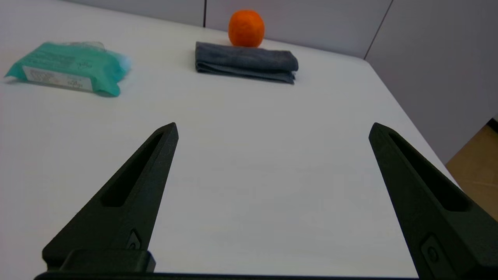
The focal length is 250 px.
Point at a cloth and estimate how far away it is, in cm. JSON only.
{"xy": [241, 61], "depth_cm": 42.9}
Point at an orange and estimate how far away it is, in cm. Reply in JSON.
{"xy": [246, 25], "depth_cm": 47.6}
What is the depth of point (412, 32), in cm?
58.3
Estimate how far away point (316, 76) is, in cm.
48.8
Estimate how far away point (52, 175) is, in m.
0.22
